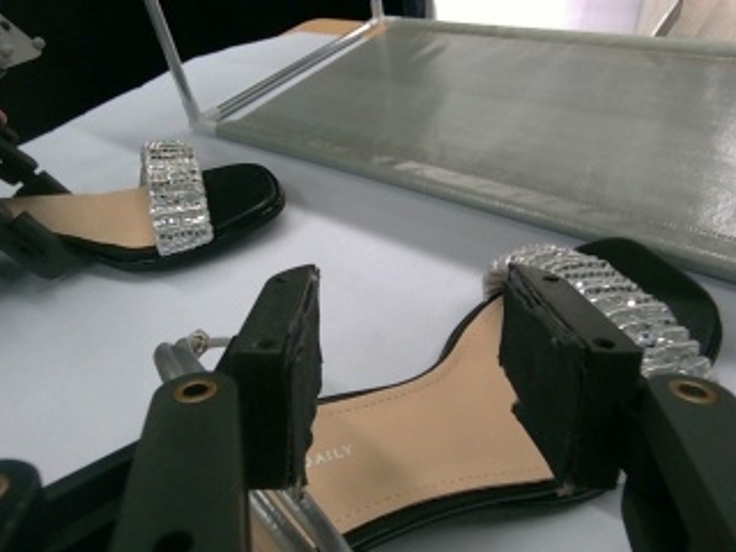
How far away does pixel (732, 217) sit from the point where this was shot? Approx. 25.4 centimetres.
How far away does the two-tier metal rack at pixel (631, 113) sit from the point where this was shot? Approx. 33.8 centimetres.
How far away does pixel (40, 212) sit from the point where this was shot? Approx. 30.3 centimetres.
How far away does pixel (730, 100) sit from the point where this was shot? Approx. 33.4 centimetres.
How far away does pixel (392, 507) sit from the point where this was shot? Approx. 14.0 centimetres.
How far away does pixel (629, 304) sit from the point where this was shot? Approx. 16.5 centimetres.
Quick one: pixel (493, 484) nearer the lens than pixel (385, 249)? Yes.
